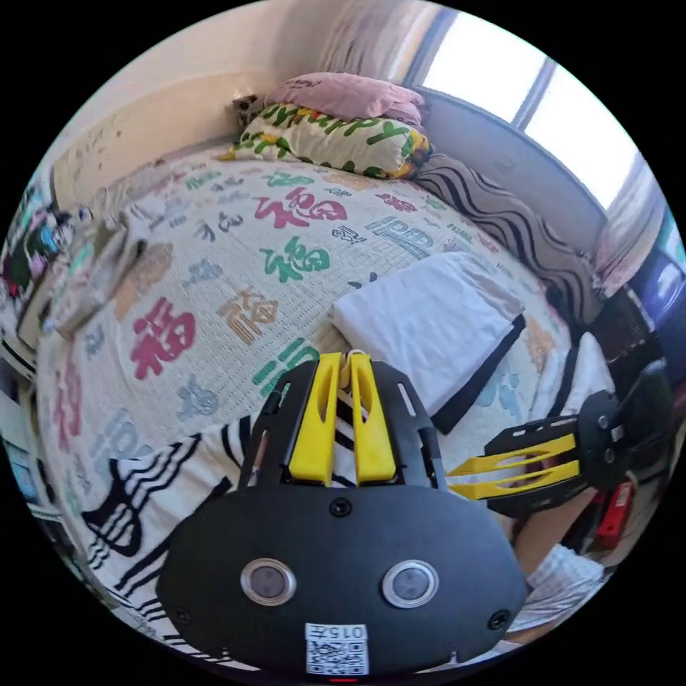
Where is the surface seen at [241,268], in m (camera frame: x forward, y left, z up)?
(0.285, 0.172, 0.132)

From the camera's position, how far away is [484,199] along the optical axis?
562 mm

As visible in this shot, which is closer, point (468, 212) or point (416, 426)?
point (416, 426)

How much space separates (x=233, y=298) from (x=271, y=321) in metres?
0.076

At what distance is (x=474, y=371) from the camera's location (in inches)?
8.86

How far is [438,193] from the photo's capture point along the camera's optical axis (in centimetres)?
65.9

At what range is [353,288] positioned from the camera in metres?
0.298

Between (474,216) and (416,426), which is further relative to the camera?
(474,216)

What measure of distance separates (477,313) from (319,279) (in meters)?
0.246

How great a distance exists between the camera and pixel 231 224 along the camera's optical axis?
0.333 meters

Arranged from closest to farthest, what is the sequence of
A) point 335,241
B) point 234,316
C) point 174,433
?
point 174,433 < point 234,316 < point 335,241

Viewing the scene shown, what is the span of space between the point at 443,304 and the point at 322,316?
0.552ft

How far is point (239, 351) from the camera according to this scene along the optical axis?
9.13 inches

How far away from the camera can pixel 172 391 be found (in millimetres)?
195

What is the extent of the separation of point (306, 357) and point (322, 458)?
7.03 inches

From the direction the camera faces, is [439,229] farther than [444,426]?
Yes

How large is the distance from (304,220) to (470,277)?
34.7 cm

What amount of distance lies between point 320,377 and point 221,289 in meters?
0.265

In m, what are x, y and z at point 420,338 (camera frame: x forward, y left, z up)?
(0.225, -0.087, 0.013)

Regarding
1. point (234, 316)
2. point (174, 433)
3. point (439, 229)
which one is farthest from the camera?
point (439, 229)

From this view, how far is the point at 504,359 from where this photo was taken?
31.3cm

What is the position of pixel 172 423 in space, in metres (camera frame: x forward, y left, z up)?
(0.181, 0.215, -0.091)

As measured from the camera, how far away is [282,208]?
0.383 meters
